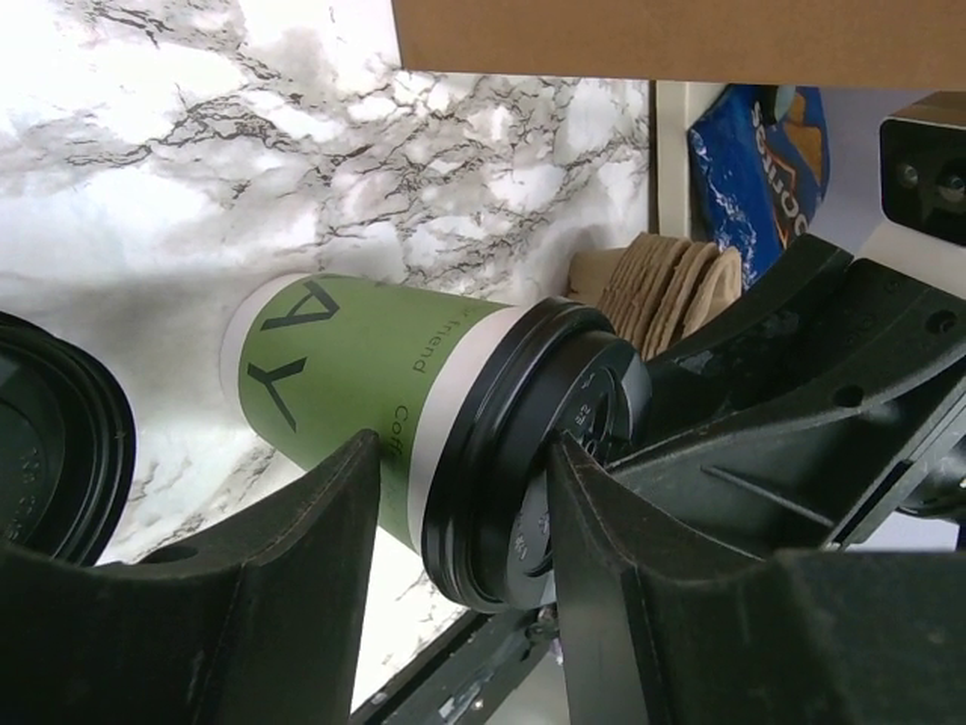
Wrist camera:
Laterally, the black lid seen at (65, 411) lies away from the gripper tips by 4.0 in to the left.
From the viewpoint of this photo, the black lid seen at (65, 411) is 5.9 in away.
